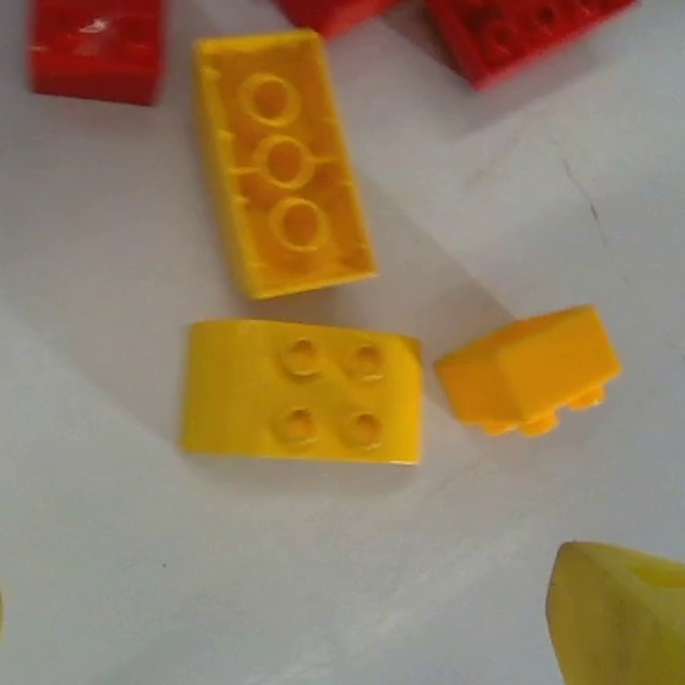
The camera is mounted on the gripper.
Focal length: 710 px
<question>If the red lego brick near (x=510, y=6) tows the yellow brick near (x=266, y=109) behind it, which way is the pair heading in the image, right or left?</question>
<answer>Right.</answer>
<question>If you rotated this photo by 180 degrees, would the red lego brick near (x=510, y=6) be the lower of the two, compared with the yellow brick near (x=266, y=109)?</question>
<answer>Yes.</answer>
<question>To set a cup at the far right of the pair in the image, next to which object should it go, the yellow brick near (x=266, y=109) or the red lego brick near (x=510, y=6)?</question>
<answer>The red lego brick.</answer>
